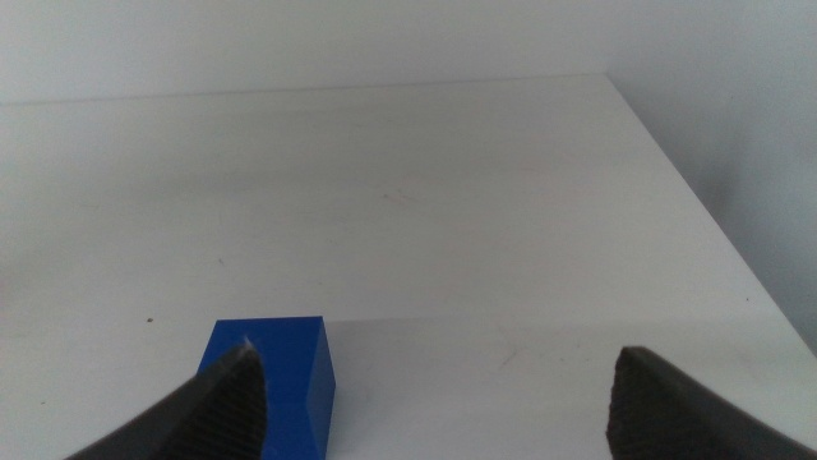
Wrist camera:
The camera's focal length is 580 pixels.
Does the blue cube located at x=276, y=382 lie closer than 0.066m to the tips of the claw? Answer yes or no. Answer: no
